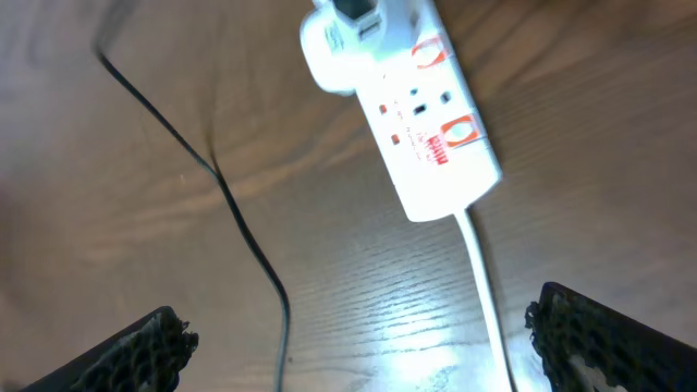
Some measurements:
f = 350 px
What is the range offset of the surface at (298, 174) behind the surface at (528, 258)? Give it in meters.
By about 0.056 metres.

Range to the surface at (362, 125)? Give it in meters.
That's 0.274 metres.

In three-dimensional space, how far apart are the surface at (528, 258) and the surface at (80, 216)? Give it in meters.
0.469 metres or so.

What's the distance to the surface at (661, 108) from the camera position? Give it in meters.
That's 0.207 metres.

